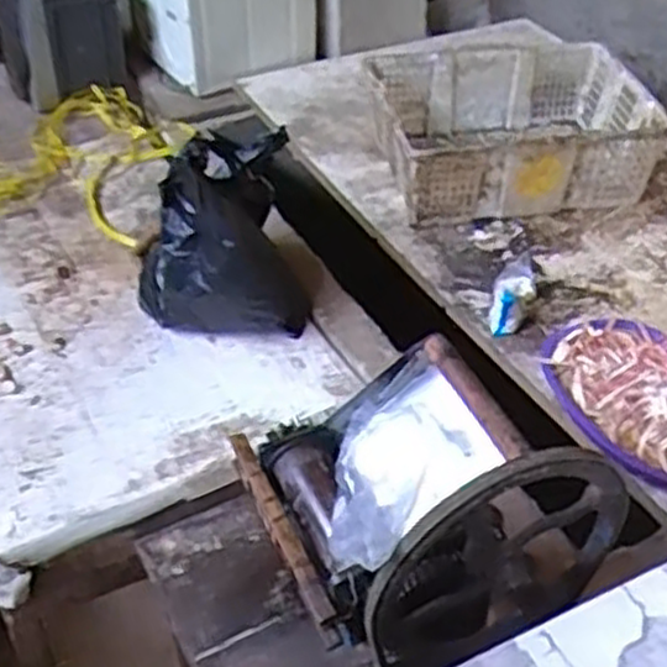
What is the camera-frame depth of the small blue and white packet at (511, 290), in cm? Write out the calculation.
Edge pixels: (531, 258), (492, 335)
Physical span across the line of sight ≈ 12.8 cm
Span in the image = sqrt((531 - 492)^2 + (335 - 258)^2) = 86 px
Focal length ≈ 930 px
Depth = focal length * physical span / span in the image = 930 * 12.8 / 86 = 138.4 cm
